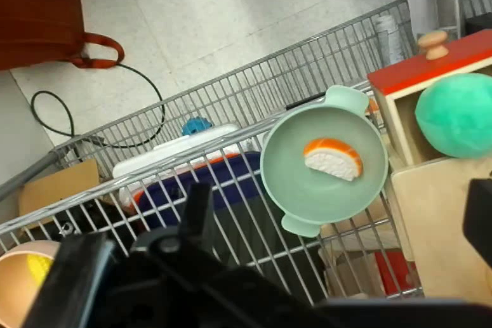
If a lid made to fit the pale green bowl located at (319, 198) were put over the green ball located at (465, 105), would it be too small?
Answer: no
Would the green ball slide through a gap that the pale green bowl located at (319, 198) only barely fits through?
Answer: yes
